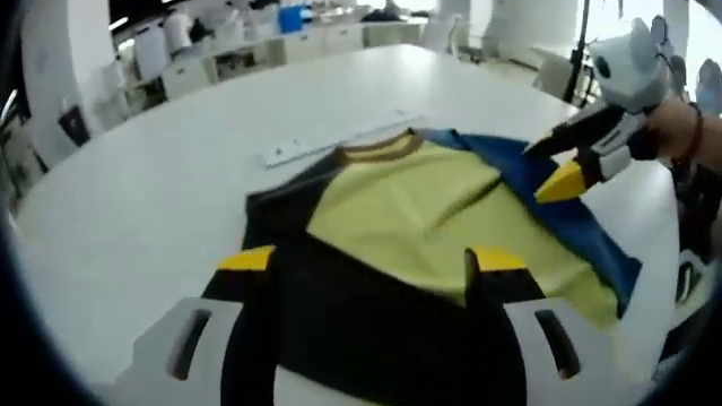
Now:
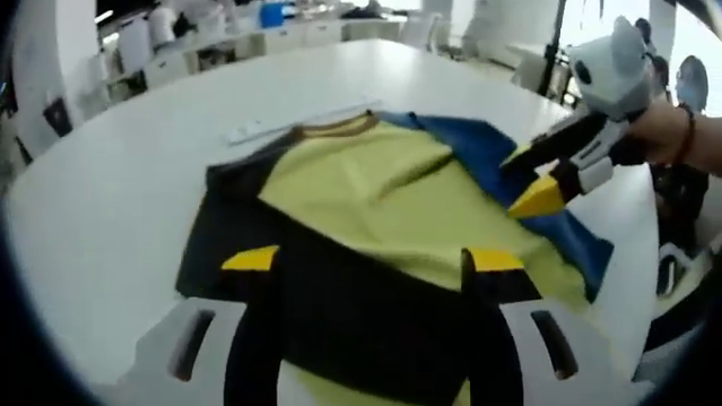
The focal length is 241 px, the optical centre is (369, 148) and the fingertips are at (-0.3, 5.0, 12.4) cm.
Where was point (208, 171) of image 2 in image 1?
[247, 199]
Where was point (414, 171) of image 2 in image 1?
[466, 198]
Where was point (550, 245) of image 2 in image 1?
[590, 269]
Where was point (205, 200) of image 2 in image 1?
[246, 232]
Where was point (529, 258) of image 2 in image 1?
[571, 282]
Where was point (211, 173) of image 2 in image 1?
[251, 202]
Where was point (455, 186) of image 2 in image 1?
[505, 210]
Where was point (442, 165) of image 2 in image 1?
[490, 189]
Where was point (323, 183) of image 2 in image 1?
[374, 214]
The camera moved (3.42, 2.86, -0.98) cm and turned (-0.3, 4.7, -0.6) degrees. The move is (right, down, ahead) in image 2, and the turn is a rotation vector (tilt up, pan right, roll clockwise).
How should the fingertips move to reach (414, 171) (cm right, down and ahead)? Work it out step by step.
Match in image 1: (466, 198)
Lens distortion: too large to triangulate
Depth ≈ 26.4 cm
Right of the camera = (x − centre x) × depth / focal length = (414 − 369) × 26.4 / 241 = 4.9 cm
Down from the camera = (y − centre y) × depth / focal length = (171 − 148) × 26.4 / 241 = 2.5 cm
From the fingertips = (right, down, depth) − fingertips = (4.9, 2.5, 26.4) − (-0.3, 5.0, 12.4) = (5.2, -2.5, 14.0) cm
If I closed now, would that point be between the fingertips? no
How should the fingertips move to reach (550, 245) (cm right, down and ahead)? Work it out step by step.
Match in image 1: (590, 269)
Lens distortion: too large to triangulate
Depth ≈ 16.3 cm
Right of the camera ≈ 16.9 cm
Down from the camera ≈ 9.0 cm
From the fingertips = (right, down, depth) − fingertips = (16.9, 9.0, 16.3) − (-0.3, 5.0, 12.4) = (17.2, 4.0, 3.9) cm
If I closed now, would that point be between the fingertips? no
